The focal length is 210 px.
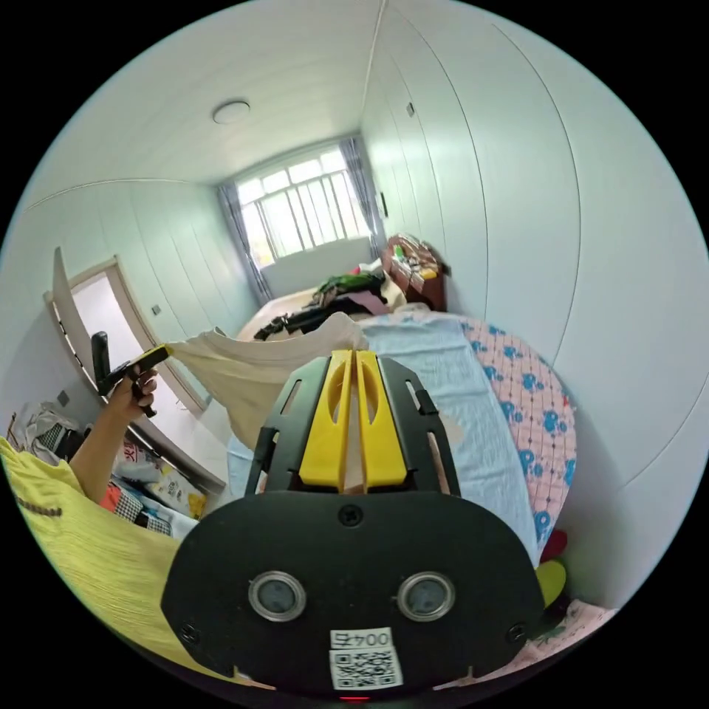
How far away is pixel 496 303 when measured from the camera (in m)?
1.067

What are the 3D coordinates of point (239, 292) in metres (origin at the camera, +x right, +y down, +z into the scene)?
(-2.346, -1.361, 3.692)

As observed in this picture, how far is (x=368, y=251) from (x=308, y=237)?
1275 mm

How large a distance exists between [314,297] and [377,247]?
213.0 centimetres

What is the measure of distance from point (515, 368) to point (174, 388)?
357.3cm

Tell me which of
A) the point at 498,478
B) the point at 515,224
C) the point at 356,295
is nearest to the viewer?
the point at 498,478

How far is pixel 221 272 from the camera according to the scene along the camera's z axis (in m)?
3.203

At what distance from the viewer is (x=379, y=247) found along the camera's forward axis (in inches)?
148.51

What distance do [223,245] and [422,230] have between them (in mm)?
3691

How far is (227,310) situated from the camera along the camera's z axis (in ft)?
10.983

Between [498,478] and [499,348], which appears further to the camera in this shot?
[499,348]

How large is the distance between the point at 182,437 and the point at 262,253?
12.515ft

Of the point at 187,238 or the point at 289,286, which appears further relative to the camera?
the point at 289,286

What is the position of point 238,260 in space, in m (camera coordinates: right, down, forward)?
(-2.456, -2.087, 3.675)

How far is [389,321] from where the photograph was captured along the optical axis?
52.79 inches

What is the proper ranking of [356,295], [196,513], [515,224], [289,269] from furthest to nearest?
[289,269] > [356,295] > [196,513] > [515,224]

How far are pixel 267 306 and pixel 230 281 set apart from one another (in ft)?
3.191

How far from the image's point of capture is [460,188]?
3.180 ft

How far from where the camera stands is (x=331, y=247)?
3826 mm

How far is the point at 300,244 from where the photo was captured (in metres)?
3.839

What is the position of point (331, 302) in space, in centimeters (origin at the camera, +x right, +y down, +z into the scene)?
(-28.0, -66.9, 237.5)

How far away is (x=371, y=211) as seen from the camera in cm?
338.1

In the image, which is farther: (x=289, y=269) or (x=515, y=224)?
(x=289, y=269)
